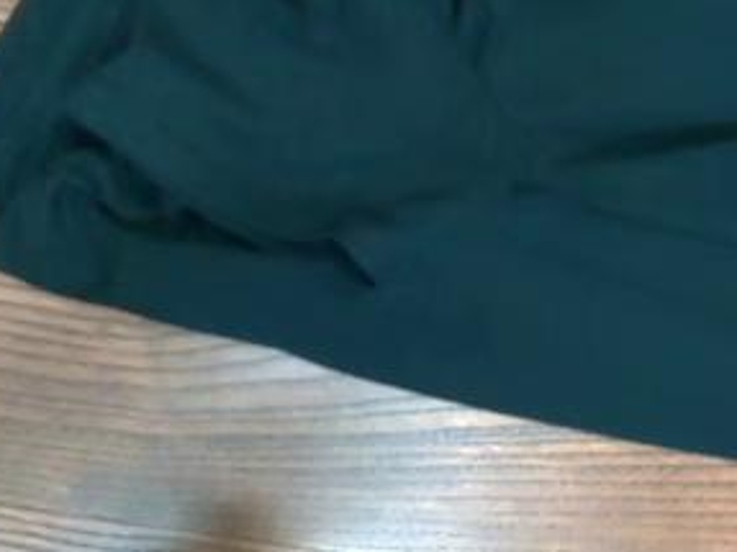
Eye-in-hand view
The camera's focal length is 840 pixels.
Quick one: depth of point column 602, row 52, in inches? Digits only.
15.1
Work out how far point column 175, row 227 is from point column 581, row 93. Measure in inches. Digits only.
7.5
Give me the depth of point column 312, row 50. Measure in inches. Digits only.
14.4
